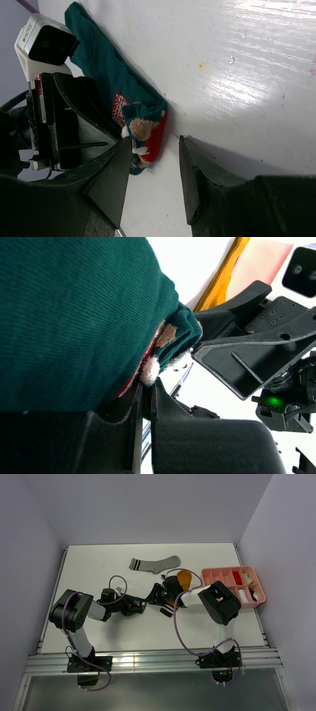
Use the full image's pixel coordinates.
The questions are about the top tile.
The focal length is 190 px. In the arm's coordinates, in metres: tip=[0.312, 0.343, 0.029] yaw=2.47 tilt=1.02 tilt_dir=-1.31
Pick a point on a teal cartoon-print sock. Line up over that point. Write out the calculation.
Teal cartoon-print sock: pixel (102, 66)
Spot straight below the gripper: (172, 136)
Error right in the picture ~ -0.103 m
Error up in the picture ~ 0.049 m
Picture right, in the arm's axes = (cos(yaw), sin(yaw)) = (cos(2.47), sin(2.47)) = (-0.783, 0.622)
Picture up, in the arm's axes = (-sin(yaw), cos(yaw)) = (-0.622, -0.783)
Move = error right * picture right + error up * picture up = -0.103 * (-0.783, 0.622) + 0.049 * (-0.622, -0.783) = (0.050, -0.102) m
Goal = tip + move = (0.312, 0.343) + (0.050, -0.102) = (0.362, 0.241) m
Distance to move = sqrt(0.050**2 + (-0.102)**2) = 0.114 m
Lined up already (within 0.02 m)? 0.114 >= 0.02, so no
